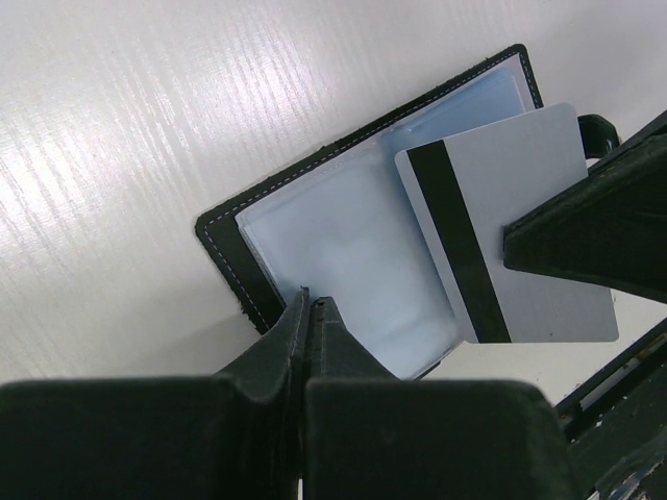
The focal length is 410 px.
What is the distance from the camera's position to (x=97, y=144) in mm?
123

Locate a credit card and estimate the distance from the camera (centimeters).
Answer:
[497, 239], 13.7 centimeters

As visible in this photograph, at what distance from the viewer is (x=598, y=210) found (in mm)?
111

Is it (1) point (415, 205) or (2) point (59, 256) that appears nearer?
(2) point (59, 256)

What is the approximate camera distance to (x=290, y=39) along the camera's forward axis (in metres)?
0.140

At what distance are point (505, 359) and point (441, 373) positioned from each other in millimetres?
40

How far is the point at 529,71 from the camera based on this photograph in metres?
0.179

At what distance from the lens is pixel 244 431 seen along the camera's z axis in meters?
0.045

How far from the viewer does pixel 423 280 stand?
17.0 cm

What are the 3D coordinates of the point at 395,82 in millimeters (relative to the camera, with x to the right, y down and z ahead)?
(23, -67, 158)

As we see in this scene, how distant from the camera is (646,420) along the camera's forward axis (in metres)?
0.260

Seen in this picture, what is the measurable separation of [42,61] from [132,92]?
2.4 cm

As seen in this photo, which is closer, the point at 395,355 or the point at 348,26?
the point at 348,26

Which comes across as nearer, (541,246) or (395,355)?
(541,246)

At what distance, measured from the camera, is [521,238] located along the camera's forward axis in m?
0.127

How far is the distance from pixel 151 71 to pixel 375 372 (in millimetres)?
113

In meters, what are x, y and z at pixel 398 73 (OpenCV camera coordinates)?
(0.024, -0.071, 0.158)

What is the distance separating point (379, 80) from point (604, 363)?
0.209 metres
